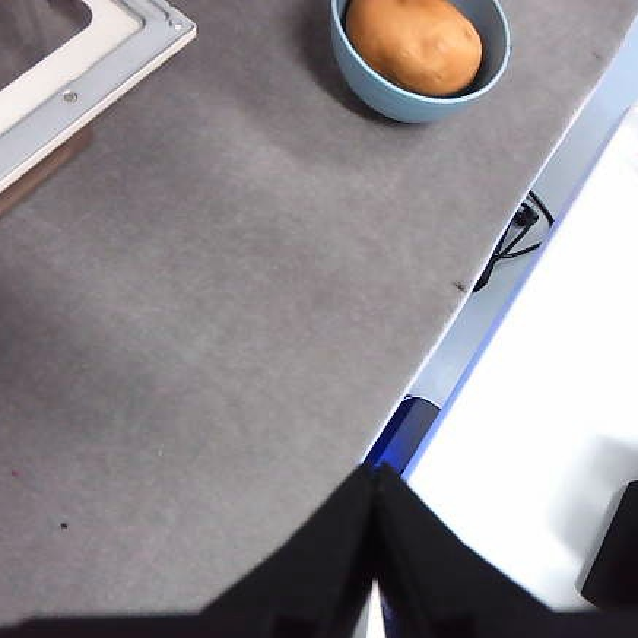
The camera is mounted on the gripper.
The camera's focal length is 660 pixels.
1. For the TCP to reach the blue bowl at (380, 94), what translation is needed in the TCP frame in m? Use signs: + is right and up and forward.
[0.003, 0.076, 0.343]
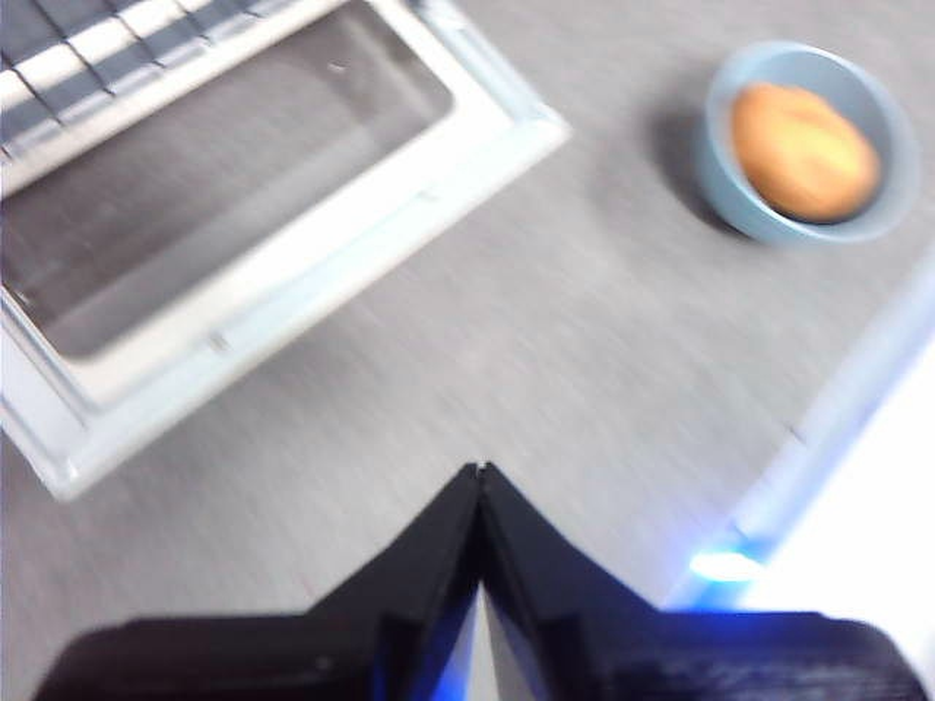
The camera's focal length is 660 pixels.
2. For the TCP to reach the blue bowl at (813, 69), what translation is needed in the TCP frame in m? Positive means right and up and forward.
[0.195, 0.089, 0.319]
